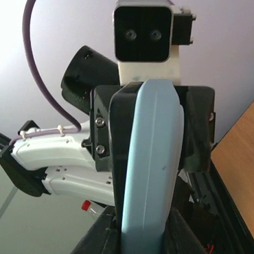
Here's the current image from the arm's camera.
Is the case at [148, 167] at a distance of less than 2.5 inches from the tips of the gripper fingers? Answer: Yes
